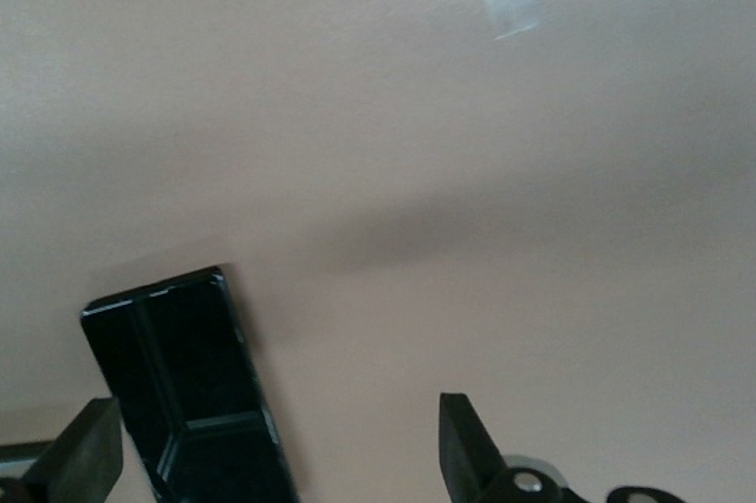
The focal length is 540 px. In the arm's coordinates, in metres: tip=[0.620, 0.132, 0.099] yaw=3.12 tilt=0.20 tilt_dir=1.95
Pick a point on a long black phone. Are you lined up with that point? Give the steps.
Long black phone: pixel (193, 399)
Going straight down, the gripper lands at: (278, 270)
Offset right in the image: about -0.045 m
Offset up in the image: about -0.062 m
Image right, in the arm's axes = (cos(yaw), sin(yaw)) = (cos(3.12), sin(3.12)) = (-1.000, 0.022)
Image up, in the arm's axes = (-sin(yaw), cos(yaw)) = (-0.022, -1.000)
Move = offset right * image right + offset up * image up = -0.045 * (-1.000, 0.022) + (-0.062) * (-0.022, -1.000) = (0.046, 0.061) m
New position = tip + move = (0.620, 0.132) + (0.046, 0.061) = (0.666, 0.193) m
Length of the move = sqrt(0.046^2 + 0.061^2) = 0.076 m
Lined up (within 0.02 m)? 0.076 >= 0.02, so no
